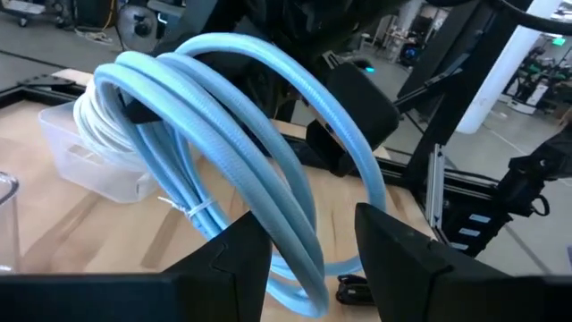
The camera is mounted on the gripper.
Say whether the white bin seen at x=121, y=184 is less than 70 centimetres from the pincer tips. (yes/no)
Yes.
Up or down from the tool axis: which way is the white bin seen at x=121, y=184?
Down.
